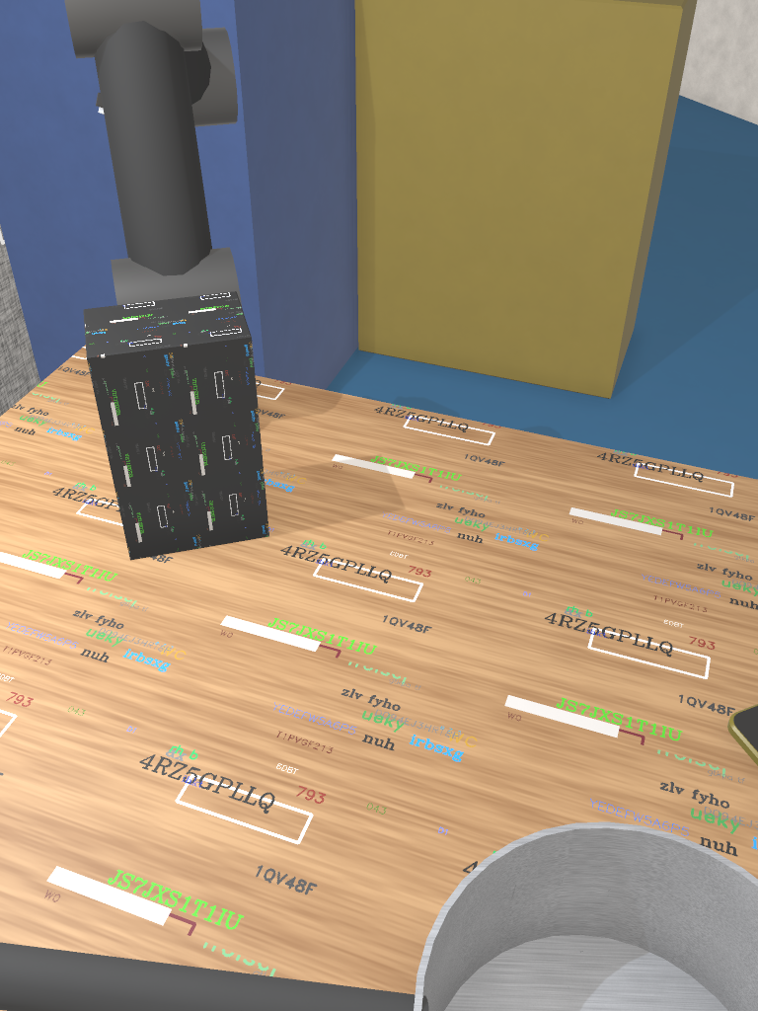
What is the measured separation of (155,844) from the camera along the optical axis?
20.65 inches

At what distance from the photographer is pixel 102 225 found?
5.356ft

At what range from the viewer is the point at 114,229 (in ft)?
5.342

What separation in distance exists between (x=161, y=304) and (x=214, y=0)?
0.895 meters

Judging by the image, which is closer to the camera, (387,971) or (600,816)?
(387,971)

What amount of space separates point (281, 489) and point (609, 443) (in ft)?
4.056

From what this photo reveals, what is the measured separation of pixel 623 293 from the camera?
1.848m

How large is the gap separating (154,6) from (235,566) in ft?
1.307

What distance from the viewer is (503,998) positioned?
45.9 cm

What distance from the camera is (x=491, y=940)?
18.08 inches

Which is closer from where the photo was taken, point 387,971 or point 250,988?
point 250,988

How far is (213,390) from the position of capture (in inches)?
24.75

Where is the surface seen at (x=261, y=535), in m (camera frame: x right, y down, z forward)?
(-0.087, 0.022, 0.716)

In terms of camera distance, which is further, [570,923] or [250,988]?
[570,923]

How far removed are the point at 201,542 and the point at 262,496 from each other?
0.189 feet

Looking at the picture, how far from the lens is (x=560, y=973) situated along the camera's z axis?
468mm

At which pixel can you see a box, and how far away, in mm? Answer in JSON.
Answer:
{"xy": [180, 421], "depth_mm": 636}

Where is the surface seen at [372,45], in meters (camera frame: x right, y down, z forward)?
(-0.011, -0.822, 1.733)
